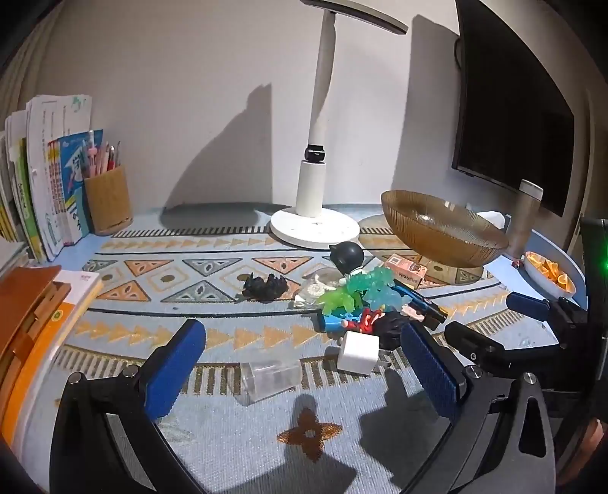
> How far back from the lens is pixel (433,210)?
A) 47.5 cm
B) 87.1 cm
A
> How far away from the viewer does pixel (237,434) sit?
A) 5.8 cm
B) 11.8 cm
B
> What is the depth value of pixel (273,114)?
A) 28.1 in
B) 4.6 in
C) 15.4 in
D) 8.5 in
C
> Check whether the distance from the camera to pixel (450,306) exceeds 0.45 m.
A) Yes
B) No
B
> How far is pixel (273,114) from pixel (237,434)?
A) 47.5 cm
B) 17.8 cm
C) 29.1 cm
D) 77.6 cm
A
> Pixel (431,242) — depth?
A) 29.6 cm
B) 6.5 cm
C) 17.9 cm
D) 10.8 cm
A
